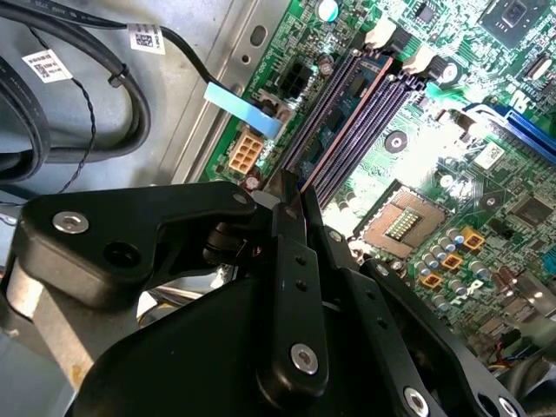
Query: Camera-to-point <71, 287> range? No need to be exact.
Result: 65 millimetres
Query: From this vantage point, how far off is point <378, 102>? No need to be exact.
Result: 161 millimetres
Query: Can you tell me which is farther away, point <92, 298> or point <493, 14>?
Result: Point <493, 14>
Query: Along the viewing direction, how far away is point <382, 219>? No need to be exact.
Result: 201 millimetres
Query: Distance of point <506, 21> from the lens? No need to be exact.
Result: 152 millimetres
